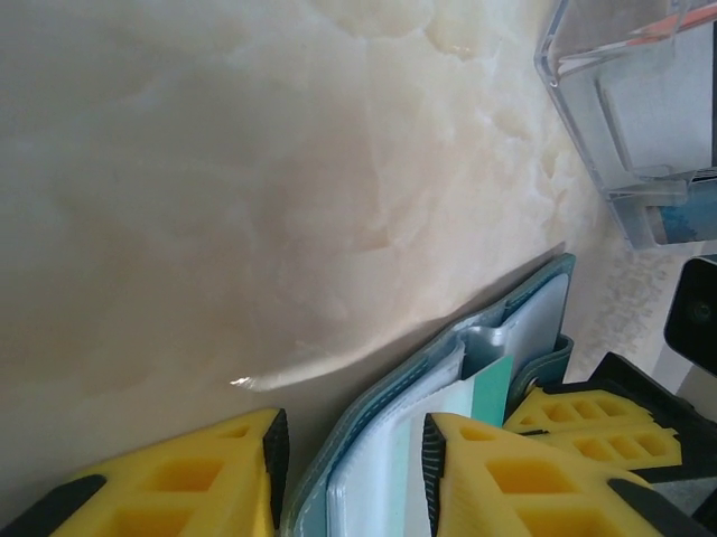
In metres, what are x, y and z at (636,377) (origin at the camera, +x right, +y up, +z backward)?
(0.128, -0.047, -0.195)

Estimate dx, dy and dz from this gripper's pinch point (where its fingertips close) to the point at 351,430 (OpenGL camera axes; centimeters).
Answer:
(-0.1, -0.2, -0.7)

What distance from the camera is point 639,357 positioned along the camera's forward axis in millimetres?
450

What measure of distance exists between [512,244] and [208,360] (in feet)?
0.361

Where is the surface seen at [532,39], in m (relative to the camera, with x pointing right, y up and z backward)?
(0.049, 0.063, -0.118)

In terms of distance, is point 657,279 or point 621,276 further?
point 657,279

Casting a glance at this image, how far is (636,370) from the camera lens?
0.648 ft

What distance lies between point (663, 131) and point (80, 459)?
7.33 inches

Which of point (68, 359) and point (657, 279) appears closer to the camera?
point (68, 359)

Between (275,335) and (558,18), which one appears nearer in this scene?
(275,335)

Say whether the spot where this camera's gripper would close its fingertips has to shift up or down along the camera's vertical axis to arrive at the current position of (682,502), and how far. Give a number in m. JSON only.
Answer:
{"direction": "down", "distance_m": 0.038}

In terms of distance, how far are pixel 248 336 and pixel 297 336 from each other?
1.2 centimetres

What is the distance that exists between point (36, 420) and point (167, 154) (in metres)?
0.041

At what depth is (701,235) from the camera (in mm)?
226

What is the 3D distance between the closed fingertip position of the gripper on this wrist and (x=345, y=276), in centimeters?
3.3

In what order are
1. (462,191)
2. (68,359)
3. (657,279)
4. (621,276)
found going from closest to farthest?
(68,359) < (462,191) < (621,276) < (657,279)

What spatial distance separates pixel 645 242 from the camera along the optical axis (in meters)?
0.249

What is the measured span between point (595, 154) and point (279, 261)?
0.144m

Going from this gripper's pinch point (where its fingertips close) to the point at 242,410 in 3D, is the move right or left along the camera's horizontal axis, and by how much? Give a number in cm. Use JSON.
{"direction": "left", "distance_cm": 2.2}

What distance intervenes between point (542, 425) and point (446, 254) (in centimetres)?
8.3

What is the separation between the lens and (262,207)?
0.075 m

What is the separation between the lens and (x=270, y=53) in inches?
2.64

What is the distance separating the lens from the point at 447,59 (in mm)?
96

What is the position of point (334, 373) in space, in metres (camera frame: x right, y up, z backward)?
(-0.004, -0.023, -0.103)

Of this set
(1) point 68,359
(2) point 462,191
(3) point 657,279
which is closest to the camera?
(1) point 68,359

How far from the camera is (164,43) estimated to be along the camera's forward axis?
0.056 m

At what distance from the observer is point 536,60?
0.122 m
